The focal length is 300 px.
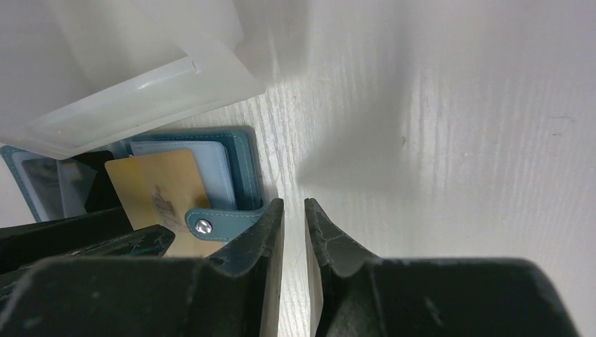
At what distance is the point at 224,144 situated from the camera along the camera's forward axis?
15.8cm

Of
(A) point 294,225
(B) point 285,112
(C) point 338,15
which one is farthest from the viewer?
(A) point 294,225

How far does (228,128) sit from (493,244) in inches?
5.92

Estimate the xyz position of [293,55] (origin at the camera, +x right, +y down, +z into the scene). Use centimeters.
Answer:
(-0.1, -5.3, 14.1)

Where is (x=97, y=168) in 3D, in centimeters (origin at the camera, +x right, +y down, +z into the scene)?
(-11.6, -0.1, 17.6)

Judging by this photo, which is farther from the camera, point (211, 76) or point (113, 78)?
point (113, 78)

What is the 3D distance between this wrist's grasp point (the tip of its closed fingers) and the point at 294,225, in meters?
0.03

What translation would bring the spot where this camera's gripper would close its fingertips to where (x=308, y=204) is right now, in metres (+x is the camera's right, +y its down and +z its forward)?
(0.007, -0.001, -0.016)

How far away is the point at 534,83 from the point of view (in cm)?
12.4

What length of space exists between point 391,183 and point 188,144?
10.6 centimetres

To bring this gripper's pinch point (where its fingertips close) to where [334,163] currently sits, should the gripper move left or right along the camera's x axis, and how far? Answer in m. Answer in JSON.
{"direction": "right", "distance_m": 0.021}

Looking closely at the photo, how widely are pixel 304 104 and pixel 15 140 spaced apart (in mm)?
133

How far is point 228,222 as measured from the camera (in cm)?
16.1

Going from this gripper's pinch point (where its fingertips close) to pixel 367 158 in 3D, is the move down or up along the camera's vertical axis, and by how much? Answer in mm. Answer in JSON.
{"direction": "up", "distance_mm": 22}

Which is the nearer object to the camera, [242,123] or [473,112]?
[473,112]

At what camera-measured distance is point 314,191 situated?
0.544 ft

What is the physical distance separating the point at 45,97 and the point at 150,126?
0.10m

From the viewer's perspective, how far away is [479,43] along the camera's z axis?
0.12 metres

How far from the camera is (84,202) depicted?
0.18 m

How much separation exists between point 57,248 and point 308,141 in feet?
0.48

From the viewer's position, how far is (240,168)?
162mm

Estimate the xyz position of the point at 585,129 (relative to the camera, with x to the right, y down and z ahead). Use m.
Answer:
(0.121, -0.017, 0.126)

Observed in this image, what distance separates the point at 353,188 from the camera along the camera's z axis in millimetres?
160

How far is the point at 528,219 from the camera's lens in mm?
145

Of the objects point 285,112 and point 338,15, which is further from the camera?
point 285,112

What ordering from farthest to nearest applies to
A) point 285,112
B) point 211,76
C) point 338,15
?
1. point 285,112
2. point 338,15
3. point 211,76
